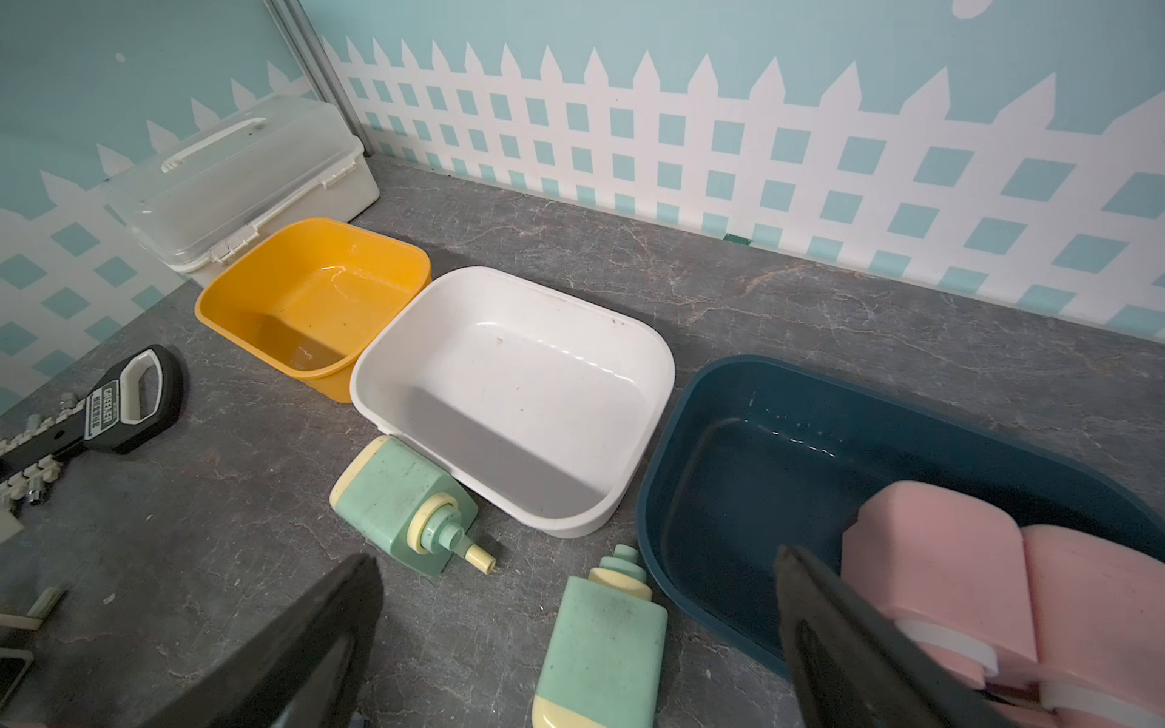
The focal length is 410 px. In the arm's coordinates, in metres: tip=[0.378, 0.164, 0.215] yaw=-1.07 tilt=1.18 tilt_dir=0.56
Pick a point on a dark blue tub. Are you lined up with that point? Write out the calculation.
Dark blue tub: pixel (713, 454)
Where the gripper would land if lowered straight down: (611, 659)
Offset right in the image ≈ 0.082 m
Offset up in the image ≈ 0.131 m
Image right, in the arm's axes = (cos(yaw), sin(yaw)) = (cos(-1.07), sin(-1.07)) = (0.480, -0.877)
Image up, in the arm's axes = (-sin(yaw), cos(yaw)) = (0.877, 0.480)
Move = offset right × image right + offset up × image up = 0.082 × (0.480, -0.877) + 0.131 × (0.877, 0.480) = (0.154, -0.009) m
Target = tip + move = (0.378, 0.164) + (0.154, -0.009) = (0.532, 0.155) m
Distance to move = √(0.154² + (-0.009)²) = 0.154 m
Lined up (within 0.02 m)? 0.154 ≥ 0.02, so no
